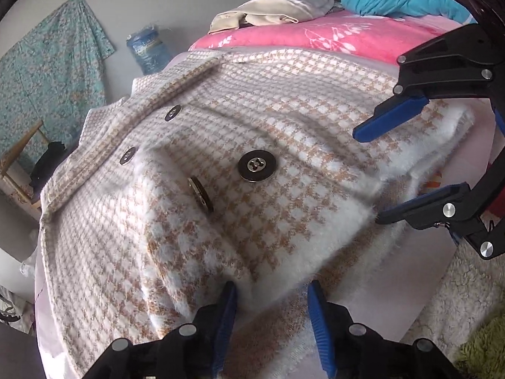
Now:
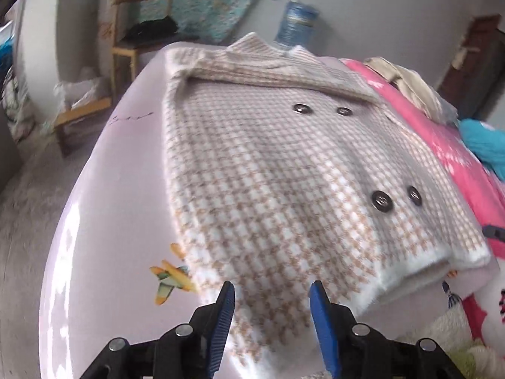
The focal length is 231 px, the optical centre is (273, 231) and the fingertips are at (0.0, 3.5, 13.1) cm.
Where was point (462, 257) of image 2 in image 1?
[430, 146]
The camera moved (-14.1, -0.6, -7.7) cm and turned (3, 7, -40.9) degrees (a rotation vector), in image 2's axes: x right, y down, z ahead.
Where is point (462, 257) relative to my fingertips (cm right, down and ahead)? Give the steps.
Match in image 1: (430, 146)
Lens distortion: too large to triangulate
Depth ≈ 22.6 cm
Right of the camera ≈ 25.0 cm
Down from the camera ≈ 3.4 cm
From the fingertips = (right, down, depth) − fingertips = (25.0, 3.4, 22.6) − (0.0, 3.5, 13.1) = (25.0, -0.1, 9.5) cm
Between the fingers? no
